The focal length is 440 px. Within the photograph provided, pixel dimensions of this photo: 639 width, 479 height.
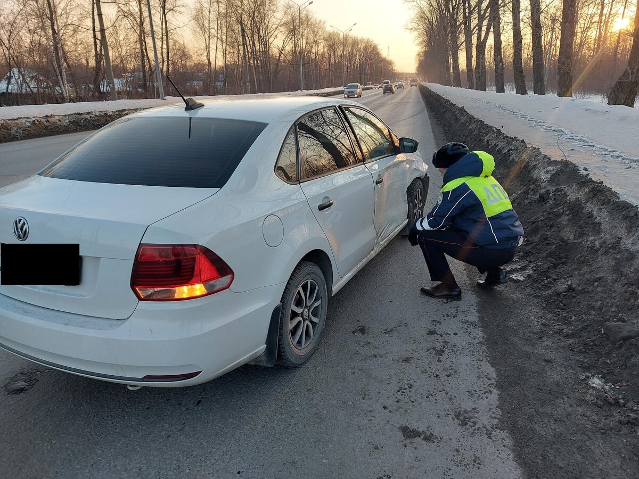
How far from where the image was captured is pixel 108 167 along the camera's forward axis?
2.67 metres

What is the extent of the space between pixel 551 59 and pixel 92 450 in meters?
49.7

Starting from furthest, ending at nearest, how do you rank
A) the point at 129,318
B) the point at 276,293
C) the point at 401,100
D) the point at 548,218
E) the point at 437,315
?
1. the point at 401,100
2. the point at 548,218
3. the point at 437,315
4. the point at 276,293
5. the point at 129,318

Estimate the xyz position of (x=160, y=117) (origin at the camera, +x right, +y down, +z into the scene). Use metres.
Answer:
(-1.16, -0.89, 3.21)

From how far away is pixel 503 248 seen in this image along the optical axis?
3.68 metres

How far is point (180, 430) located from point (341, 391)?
0.95 m

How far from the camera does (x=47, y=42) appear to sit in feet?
104

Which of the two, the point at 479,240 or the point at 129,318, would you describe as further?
the point at 479,240

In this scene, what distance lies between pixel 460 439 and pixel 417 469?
323 millimetres

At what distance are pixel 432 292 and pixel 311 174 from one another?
168 centimetres

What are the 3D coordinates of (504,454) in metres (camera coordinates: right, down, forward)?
(0.92, 1.07, 2.20)

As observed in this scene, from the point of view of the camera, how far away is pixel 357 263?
145 inches

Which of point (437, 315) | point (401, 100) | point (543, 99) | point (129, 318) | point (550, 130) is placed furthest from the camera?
point (401, 100)

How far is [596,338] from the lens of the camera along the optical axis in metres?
3.09

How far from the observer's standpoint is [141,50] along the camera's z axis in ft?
135

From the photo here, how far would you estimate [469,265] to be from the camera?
471cm

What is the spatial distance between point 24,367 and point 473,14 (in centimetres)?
4625

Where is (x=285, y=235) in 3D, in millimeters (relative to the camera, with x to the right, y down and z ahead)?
(-199, -23, 2566)

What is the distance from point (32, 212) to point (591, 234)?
448 cm

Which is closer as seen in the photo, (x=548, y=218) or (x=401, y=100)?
(x=548, y=218)

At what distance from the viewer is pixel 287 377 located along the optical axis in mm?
2865

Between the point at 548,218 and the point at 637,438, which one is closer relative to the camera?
the point at 637,438

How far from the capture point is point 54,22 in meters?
31.3
